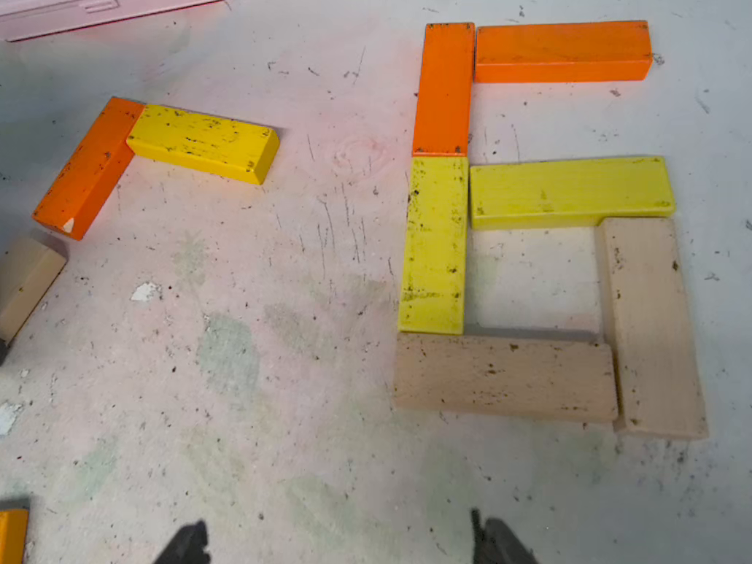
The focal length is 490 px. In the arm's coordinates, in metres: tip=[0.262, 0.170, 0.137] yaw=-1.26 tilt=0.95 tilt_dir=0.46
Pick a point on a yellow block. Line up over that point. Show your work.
Yellow block: pixel (561, 192)
Where the gripper would land: (391, 536)
Gap right in the picture ~ 0.091 m
Gap up in the picture ~ 0.138 m
Picture right, in the arm's axes = (cos(yaw), sin(yaw)) = (cos(-1.26), sin(-1.26)) = (0.306, -0.952)
Picture up, in the arm's axes = (-sin(yaw), cos(yaw)) = (0.952, 0.306)
Move = gap right * picture right + gap up * picture up = 0.091 * (0.306, -0.952) + 0.138 * (0.952, 0.306) = (0.159, -0.044) m
New position = tip + move = (0.262, 0.170) + (0.159, -0.044) = (0.421, 0.126) m
Length of the move = sqrt(0.159**2 + (-0.044)**2) = 0.165 m
Lined up to begin with (within 0.02 m)? 0.165 >= 0.02, so no
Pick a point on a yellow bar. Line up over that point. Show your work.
Yellow bar: pixel (435, 243)
Where the gripper would land: (391, 536)
Gap right in the picture ~ 0.029 m
Gap up in the picture ~ 0.117 m
Picture right, in the arm's axes = (cos(yaw), sin(yaw)) = (cos(-1.26), sin(-1.26)) = (0.306, -0.952)
Picture up, in the arm's axes = (-sin(yaw), cos(yaw)) = (0.952, 0.306)
Move = gap right * picture right + gap up * picture up = 0.029 * (0.306, -0.952) + 0.117 * (0.952, 0.306) = (0.120, 0.008) m
New position = tip + move = (0.262, 0.170) + (0.120, 0.008) = (0.382, 0.178) m
Length of the move = sqrt(0.120**2 + 0.008**2) = 0.120 m
Lined up to begin with (within 0.02 m)? 0.120 >= 0.02, so no
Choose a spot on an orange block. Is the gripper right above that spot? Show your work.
Orange block: pixel (542, 52)
Where the gripper would land: (391, 536)
Gap right in the picture ~ 0.097 m
Gap up in the picture ~ 0.222 m
Picture right, in the arm's axes = (cos(yaw), sin(yaw)) = (cos(-1.26), sin(-1.26)) = (0.306, -0.952)
Picture up, in the arm's axes = (-sin(yaw), cos(yaw)) = (0.952, 0.306)
Move = gap right * picture right + gap up * picture up = 0.097 * (0.306, -0.952) + 0.222 * (0.952, 0.306) = (0.241, -0.024) m
New position = tip + move = (0.262, 0.170) + (0.241, -0.024) = (0.503, 0.146) m
Length of the move = sqrt(0.241**2 + (-0.024)**2) = 0.242 m
Lined up (within 0.02 m)? 0.242 >= 0.02, so no
